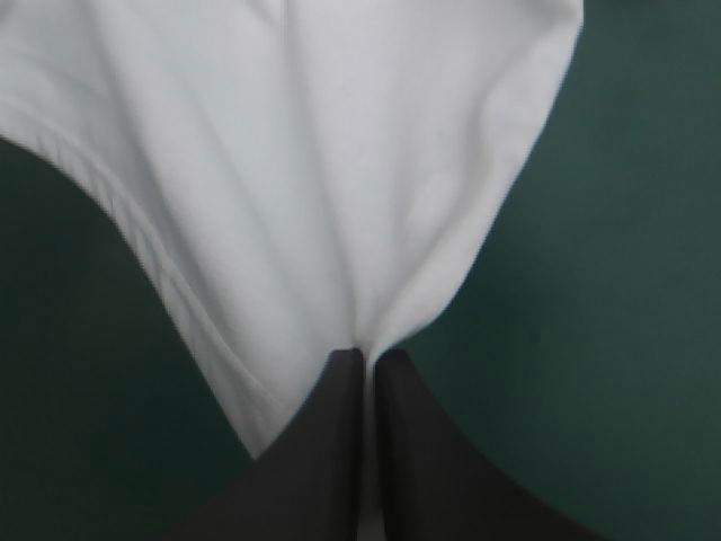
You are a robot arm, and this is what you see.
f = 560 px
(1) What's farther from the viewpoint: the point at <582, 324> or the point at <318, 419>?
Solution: point at <582, 324>
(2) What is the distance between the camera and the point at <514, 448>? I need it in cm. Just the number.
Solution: 24.6
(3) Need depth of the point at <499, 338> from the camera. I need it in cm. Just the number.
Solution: 24.5
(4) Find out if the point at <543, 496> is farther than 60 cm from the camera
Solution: Nope.
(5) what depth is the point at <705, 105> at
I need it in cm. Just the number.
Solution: 22.7
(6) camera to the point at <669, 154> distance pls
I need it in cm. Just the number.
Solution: 23.0
